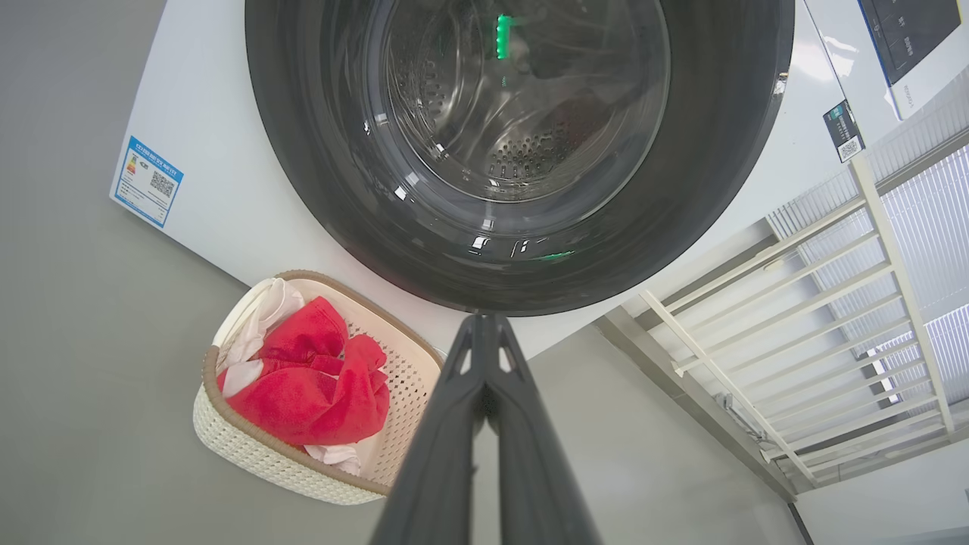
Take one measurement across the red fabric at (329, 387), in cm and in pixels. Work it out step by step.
Real span ~ 18.2 cm
Edge pixels: (263, 344), (383, 422)
Span in pixels = sqrt((383 - 263)**2 + (422 - 344)**2) = 143 px
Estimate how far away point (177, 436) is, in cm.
40.3
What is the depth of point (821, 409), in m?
1.677
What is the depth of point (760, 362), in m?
1.676
